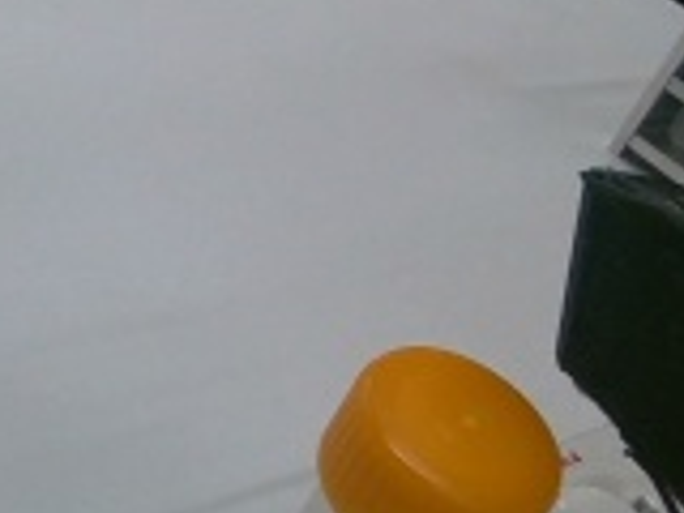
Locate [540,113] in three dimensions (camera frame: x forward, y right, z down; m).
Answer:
(0.459, 0.089, -0.067)

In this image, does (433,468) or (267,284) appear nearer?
(433,468)

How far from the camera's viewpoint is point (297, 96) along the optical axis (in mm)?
390

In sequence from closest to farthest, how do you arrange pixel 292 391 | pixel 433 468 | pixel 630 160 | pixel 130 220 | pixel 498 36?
1. pixel 433 468
2. pixel 292 391
3. pixel 130 220
4. pixel 630 160
5. pixel 498 36

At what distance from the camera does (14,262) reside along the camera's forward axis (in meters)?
0.256

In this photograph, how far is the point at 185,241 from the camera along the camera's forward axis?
0.293 meters

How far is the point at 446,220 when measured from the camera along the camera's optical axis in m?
0.358

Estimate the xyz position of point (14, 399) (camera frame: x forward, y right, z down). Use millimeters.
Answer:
(221, -80, 36)

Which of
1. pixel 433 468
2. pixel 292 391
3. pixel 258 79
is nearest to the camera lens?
pixel 433 468

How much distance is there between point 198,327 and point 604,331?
0.176 m

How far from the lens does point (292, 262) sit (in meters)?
0.305

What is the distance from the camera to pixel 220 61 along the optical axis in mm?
390

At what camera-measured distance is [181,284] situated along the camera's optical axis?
27.7 centimetres

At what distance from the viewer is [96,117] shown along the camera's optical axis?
32.6 cm

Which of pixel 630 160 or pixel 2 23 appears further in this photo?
pixel 630 160

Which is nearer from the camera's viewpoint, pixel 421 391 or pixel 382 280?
pixel 421 391

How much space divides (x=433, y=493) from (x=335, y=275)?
0.222m

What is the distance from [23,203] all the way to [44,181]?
15 millimetres

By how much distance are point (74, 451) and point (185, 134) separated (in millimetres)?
151

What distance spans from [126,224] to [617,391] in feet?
0.689

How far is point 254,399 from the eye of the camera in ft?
0.833

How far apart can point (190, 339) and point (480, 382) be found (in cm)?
17.2

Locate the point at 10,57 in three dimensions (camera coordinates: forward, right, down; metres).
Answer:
(0.334, -0.125, -0.076)
